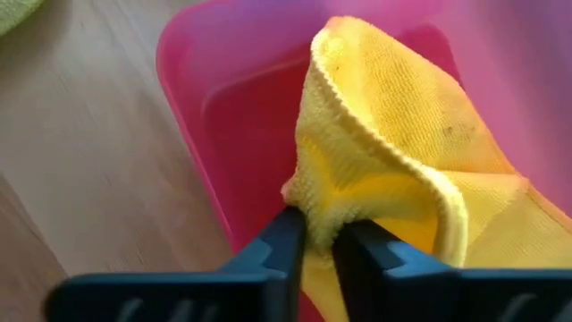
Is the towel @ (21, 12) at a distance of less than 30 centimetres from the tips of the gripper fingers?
Yes.
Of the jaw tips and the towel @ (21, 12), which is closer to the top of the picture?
The towel @ (21, 12).
